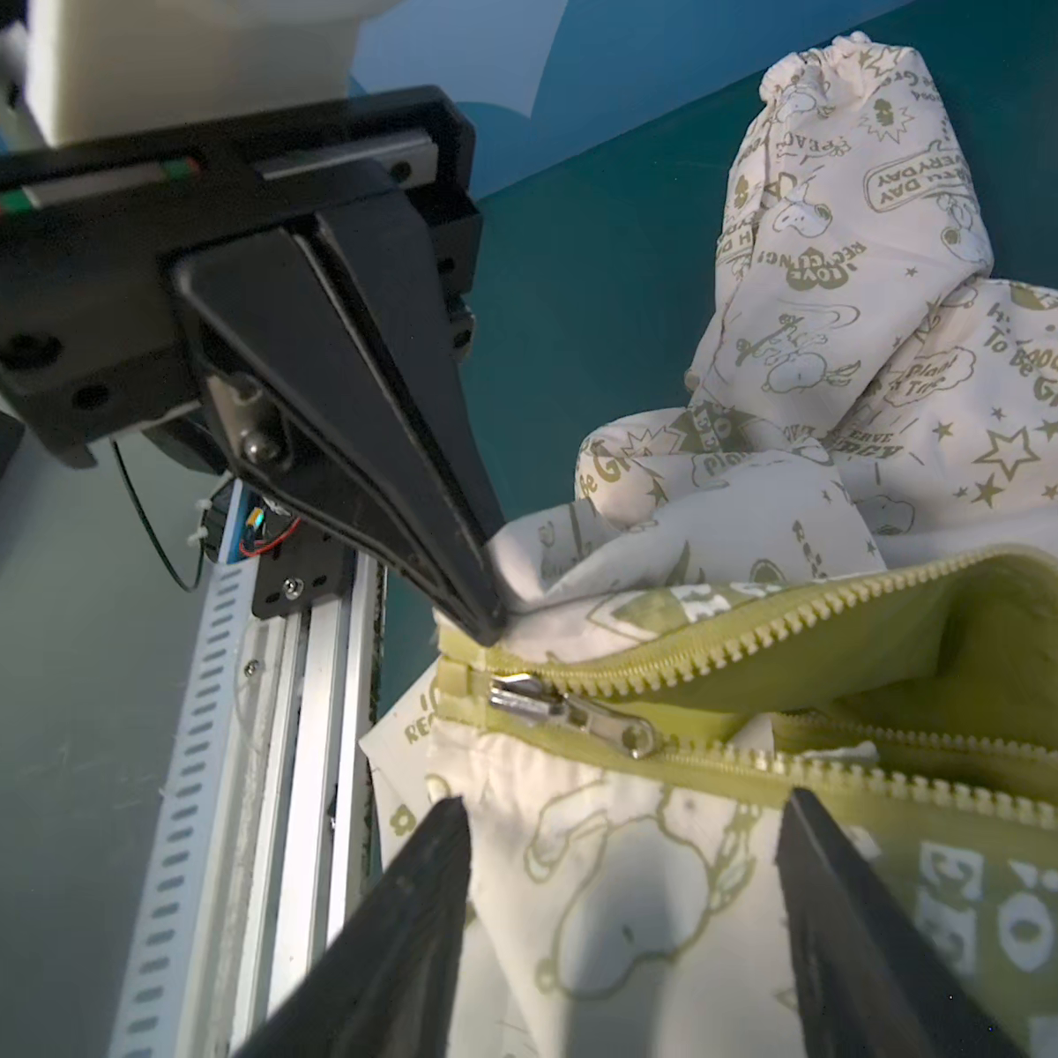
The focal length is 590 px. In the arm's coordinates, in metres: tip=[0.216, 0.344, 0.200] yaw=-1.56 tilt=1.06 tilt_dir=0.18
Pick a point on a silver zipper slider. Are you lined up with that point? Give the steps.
Silver zipper slider: pixel (604, 725)
Spot straight below the gripper: (625, 829)
Error right in the picture ≈ -0.004 m
Error up in the picture ≈ 0.016 m
Picture right, in the arm's axes = (cos(yaw), sin(yaw)) = (cos(-1.56), sin(-1.56)) = (0.011, -1.000)
Picture up, in the arm's axes = (-sin(yaw), cos(yaw)) = (1.000, 0.011)
Move = error right × picture right + error up × picture up = -0.004 × (0.011, -1.000) + 0.016 × (1.000, 0.011) = (0.016, 0.004) m
Goal = tip + move = (0.216, 0.344) + (0.016, 0.004) = (0.232, 0.348) m
Length of the move = √(0.016² + 0.004²) = 0.016 m
Lined up (within 0.02 m)? 0.016 < 0.02, so yes
